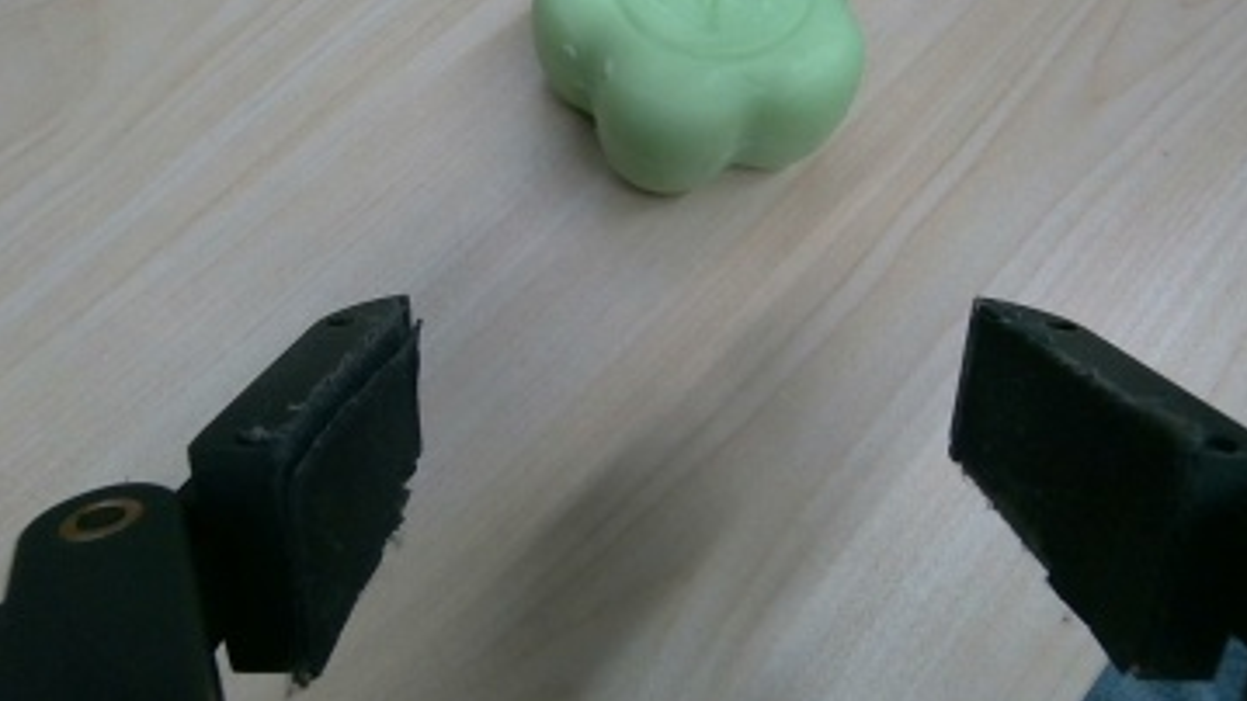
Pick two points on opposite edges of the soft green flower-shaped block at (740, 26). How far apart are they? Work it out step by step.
Actual size ≈ 5.9 cm
Endpoints: (540, 48), (850, 14)
Size in the image = √((850 − 540)² + (48 − 14)²) = 312 px
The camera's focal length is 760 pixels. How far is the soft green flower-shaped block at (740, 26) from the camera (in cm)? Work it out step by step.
Depth = focal length × actual size / size in the image = 760 × 5.9 / 312 = 14.4 cm
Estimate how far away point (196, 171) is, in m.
0.161
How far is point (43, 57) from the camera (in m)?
0.167
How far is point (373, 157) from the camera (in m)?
0.163
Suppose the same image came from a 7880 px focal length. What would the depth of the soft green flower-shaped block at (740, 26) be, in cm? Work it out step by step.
Depth = focal length × actual size / size in the image = 7880 × 5.9 / 312 = 149.0 cm
